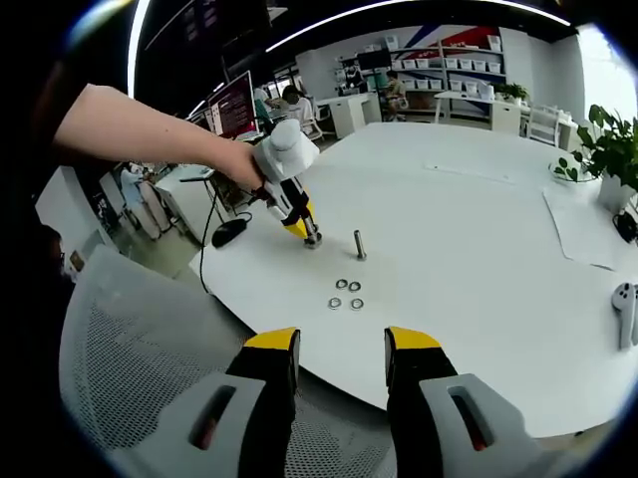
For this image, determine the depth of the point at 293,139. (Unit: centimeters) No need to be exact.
25 centimeters

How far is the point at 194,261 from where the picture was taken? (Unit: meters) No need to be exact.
0.49 meters

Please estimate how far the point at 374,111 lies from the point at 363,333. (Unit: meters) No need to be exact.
4.22 meters

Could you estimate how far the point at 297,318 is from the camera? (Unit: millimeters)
295 millimeters

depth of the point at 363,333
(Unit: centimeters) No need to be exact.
25 centimeters

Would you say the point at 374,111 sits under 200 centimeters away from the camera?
No

